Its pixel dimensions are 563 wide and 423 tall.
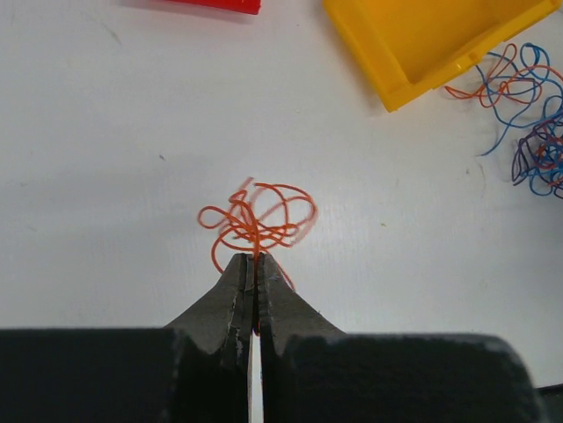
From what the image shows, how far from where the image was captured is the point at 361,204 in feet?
1.25

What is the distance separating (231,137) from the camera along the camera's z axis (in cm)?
35.9

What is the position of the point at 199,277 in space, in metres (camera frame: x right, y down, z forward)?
(-0.079, 0.062, 0.354)

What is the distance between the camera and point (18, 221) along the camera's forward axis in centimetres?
32.8

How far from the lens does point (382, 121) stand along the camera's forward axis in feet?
1.26

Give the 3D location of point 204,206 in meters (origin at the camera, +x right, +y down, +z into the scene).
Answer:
(-0.074, -0.004, 0.355)

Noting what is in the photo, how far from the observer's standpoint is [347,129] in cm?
37.9

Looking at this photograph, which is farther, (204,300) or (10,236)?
(10,236)

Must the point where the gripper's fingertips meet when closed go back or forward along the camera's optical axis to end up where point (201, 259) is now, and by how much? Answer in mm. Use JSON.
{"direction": "forward", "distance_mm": 206}

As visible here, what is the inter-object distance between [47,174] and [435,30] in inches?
15.84

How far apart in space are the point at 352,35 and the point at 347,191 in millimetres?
142

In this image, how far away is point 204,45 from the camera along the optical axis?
356 millimetres

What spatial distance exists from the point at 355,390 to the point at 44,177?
377 mm

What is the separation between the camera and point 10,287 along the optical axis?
326mm

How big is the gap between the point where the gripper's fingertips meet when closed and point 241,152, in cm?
22.7

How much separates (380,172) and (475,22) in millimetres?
184

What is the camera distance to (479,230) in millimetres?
401

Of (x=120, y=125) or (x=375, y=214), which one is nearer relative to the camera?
(x=120, y=125)

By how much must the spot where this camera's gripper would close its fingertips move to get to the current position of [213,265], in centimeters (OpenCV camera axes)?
(-5.4, 3.1, 20.8)

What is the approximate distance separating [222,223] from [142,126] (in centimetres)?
11.6

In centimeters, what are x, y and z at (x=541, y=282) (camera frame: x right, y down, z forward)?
(27.3, 7.5, 41.2)

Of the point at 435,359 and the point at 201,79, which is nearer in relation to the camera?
the point at 435,359

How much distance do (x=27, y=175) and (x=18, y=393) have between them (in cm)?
37.0

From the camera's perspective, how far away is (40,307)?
1.083 ft

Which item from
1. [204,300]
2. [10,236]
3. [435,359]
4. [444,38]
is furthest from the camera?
[444,38]

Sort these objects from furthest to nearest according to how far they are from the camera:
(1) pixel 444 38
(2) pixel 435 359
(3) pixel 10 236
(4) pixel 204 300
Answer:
(1) pixel 444 38 > (3) pixel 10 236 > (4) pixel 204 300 > (2) pixel 435 359

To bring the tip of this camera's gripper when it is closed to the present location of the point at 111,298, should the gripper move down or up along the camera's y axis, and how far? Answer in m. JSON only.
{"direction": "down", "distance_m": 0.060}
